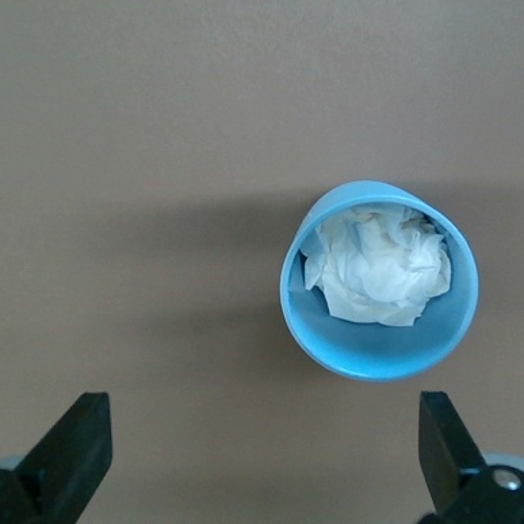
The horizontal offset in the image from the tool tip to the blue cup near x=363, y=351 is 3.9 centimetres to the right.
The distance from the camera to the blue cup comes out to 23.3 centimetres.
